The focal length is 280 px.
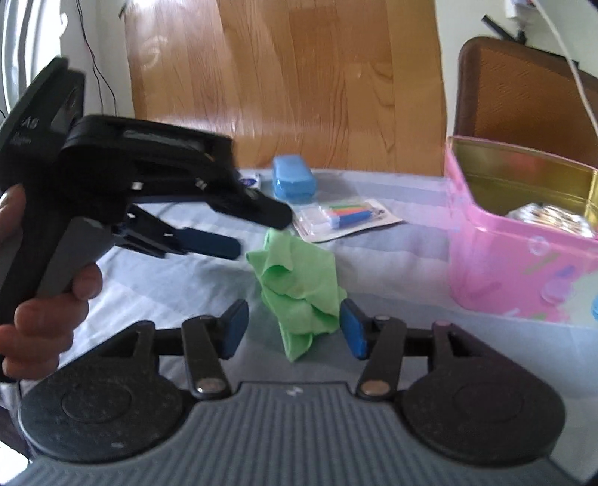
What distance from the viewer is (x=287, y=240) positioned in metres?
0.185

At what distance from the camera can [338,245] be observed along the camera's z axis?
0.822 ft

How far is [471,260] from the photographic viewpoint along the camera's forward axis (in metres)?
0.155

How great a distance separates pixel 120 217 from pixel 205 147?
65mm

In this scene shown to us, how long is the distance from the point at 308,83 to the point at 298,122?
83 millimetres

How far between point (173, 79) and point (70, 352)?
2.090 ft

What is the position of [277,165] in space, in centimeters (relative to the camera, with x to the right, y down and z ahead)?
(-1.9, -10.4, 38.1)

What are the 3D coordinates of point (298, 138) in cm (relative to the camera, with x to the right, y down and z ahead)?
(1.2, -20.0, 52.5)

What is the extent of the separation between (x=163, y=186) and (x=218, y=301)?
0.104 meters

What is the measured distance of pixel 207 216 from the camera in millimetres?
335

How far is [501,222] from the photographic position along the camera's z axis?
0.428 feet

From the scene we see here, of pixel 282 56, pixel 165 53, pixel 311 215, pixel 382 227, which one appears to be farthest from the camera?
pixel 165 53

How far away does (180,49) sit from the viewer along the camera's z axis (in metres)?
0.507

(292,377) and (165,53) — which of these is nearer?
(292,377)

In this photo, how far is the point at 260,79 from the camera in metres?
0.494

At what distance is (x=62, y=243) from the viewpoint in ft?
0.344

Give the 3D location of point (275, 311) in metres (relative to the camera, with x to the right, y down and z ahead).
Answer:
(-0.009, 0.041, 0.156)

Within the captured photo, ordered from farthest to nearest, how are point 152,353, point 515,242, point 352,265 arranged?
1. point 352,265
2. point 515,242
3. point 152,353

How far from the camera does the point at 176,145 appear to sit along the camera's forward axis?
106 mm

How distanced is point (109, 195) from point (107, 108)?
0.830 metres

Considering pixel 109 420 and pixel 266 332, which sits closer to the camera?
pixel 109 420

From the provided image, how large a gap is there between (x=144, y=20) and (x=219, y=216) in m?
0.642

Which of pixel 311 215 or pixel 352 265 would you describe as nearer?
pixel 352 265
